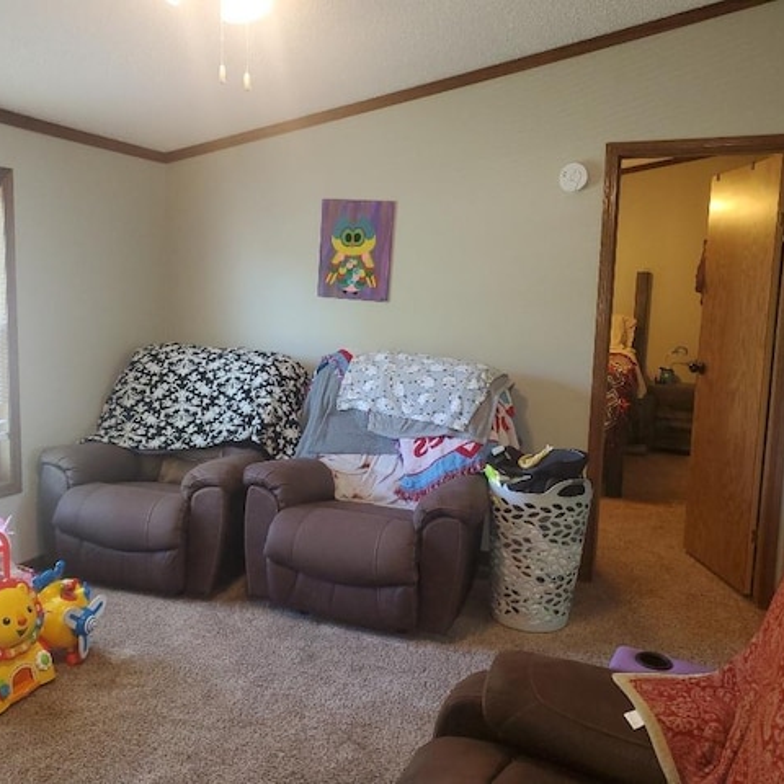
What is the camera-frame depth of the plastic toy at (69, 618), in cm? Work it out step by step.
Edge pixels: (63, 561), (63, 660)
Physical span parallel to the image plane ~ 35.2 cm
Span in pixels = 660 - 561 = 99 px
Focal length ~ 750 px
Distance = focal length * physical span / span in pixels = 750 * 35.2 / 99 = 266.7 cm
